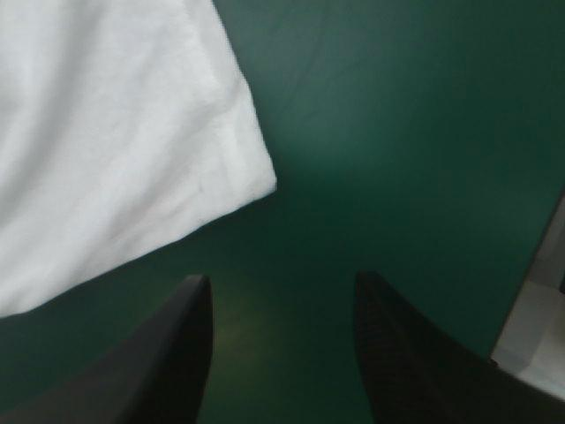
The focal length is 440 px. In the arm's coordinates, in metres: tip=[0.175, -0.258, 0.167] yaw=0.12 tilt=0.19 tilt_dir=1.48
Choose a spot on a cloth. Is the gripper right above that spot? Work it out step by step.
Cloth: at (132, 143)
Where the gripper would land: (274, 224)
Error right in the picture ≈ -0.063 m
Error up in the picture ≈ 0.041 m
Picture right, in the arm's axes = (cos(yaw), sin(yaw)) = (cos(0.12), sin(0.12)) = (0.993, 0.120)
Picture up, in the arm's axes = (-sin(yaw), cos(yaw)) = (-0.120, 0.993)
Move = error right · picture right + error up · picture up = -0.063 · (0.993, 0.120) + 0.041 · (-0.120, 0.993) = (-0.067, 0.033) m
Target = tip + move = (0.175, -0.258) + (-0.067, 0.033) = (0.108, -0.225) m
Length of the move = √((-0.067)² + 0.033²) = 0.075 m
Lined up (within 0.02 m)? 0.075 ≥ 0.02, so no
